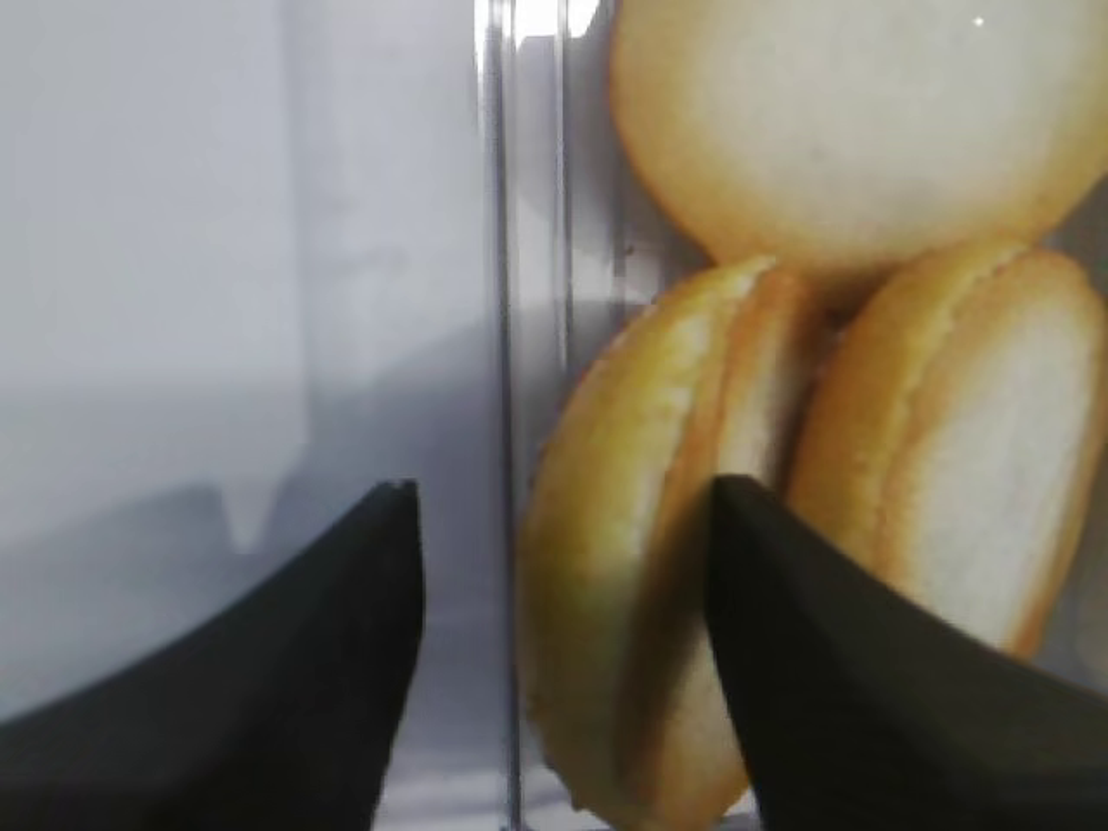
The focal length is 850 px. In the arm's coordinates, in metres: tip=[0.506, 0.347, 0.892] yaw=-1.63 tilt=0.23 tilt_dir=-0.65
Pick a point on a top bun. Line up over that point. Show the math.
Top bun: at (843, 137)
Going straight down, the gripper lands at: (562, 571)
Error right in the image ~ 0.053 m
Error up in the image ~ 0.063 m
Image right, in the arm's axes = (cos(yaw), sin(yaw)) = (cos(-1.63), sin(-1.63)) = (-0.059, -0.998)
Image up, in the arm's axes = (-sin(yaw), cos(yaw)) = (0.998, -0.059)
Move = error right * image right + error up * image up = 0.053 * (-0.059, -0.998) + 0.063 * (0.998, -0.059) = (0.060, -0.057) m
Target = tip + move = (0.506, 0.347) + (0.060, -0.057) = (0.566, 0.290) m
Length of the move = sqrt(0.060**2 + (-0.057)**2) = 0.083 m
Already lined up (within 0.02 m)? 0.083 >= 0.02, so no
